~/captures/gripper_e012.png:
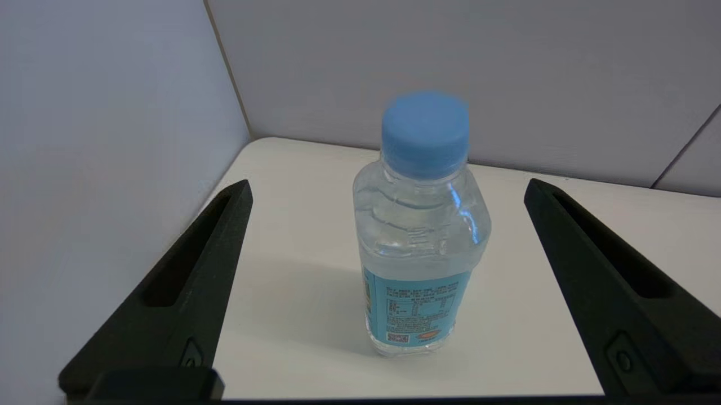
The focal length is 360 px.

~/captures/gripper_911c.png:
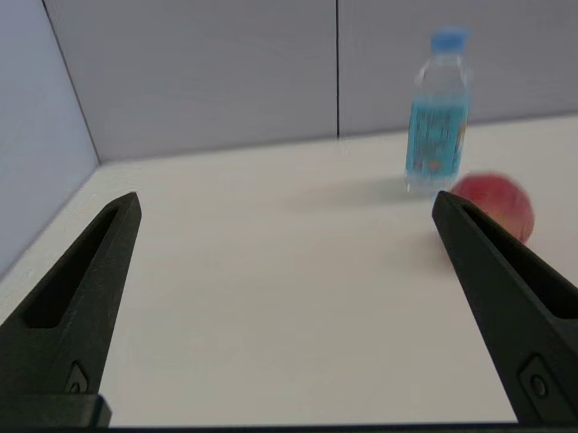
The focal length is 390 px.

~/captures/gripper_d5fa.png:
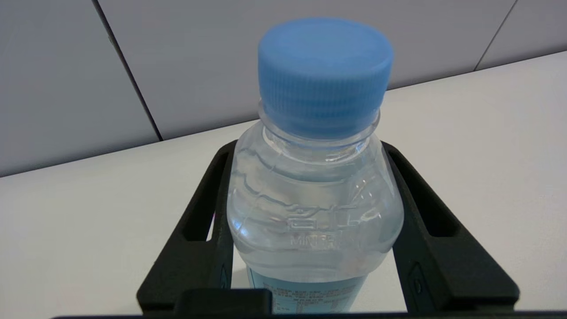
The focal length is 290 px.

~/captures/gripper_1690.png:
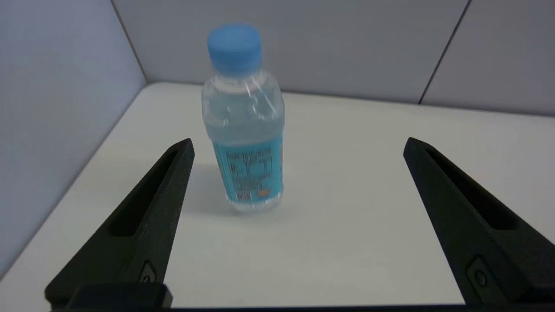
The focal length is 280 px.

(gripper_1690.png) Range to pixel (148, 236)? It's roughly 7.6 centimetres from the lens.
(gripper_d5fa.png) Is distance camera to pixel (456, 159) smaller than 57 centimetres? Yes.
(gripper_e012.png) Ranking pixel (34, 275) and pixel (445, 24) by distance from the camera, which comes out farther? Looks like pixel (445, 24).
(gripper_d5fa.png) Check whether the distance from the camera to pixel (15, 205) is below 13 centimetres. No.
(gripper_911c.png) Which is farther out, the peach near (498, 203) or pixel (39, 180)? Pixel (39, 180), it's more distant.
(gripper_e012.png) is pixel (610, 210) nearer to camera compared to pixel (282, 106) Yes.
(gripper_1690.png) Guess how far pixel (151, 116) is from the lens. 37.1 centimetres.
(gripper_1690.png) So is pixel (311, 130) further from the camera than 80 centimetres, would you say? No.
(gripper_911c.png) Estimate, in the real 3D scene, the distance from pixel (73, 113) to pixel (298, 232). Just about 40.9 centimetres.
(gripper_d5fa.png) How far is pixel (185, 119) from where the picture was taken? The camera is 28.9 centimetres from pixel (185, 119).
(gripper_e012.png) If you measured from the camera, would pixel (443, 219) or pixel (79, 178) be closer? That's pixel (443, 219).
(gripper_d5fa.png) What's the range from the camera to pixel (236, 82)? It's roughly 27.7 centimetres from the lens.
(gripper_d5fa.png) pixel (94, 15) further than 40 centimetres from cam No.
